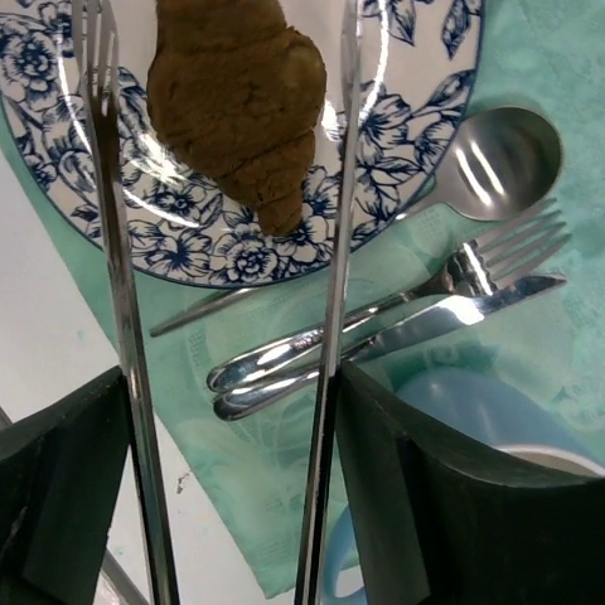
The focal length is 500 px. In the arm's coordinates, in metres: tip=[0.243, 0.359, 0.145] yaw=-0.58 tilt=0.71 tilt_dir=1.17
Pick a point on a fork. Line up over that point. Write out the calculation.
Fork: at (488, 264)
Where the gripper would land: (274, 305)
Offset right in the picture ≈ 0.100 m
Offset up in the picture ≈ 0.022 m
Picture right, in the arm's axes = (cos(yaw), sin(yaw)) = (cos(-0.58), sin(-0.58)) = (0.836, -0.548)
Picture up, in the arm's axes = (-sin(yaw), cos(yaw)) = (0.548, 0.836)
Move = offset right × picture right + offset up × picture up = 0.100 × (0.836, -0.548) + 0.022 × (0.548, 0.836) = (0.096, -0.036) m
Target = tip + move = (0.243, 0.359) + (0.096, -0.036) = (0.339, 0.323) m
Length of the move = √(0.096² + (-0.036)²) = 0.103 m
Lined up to begin with (within 0.02 m)? 0.103 ≥ 0.02, so no
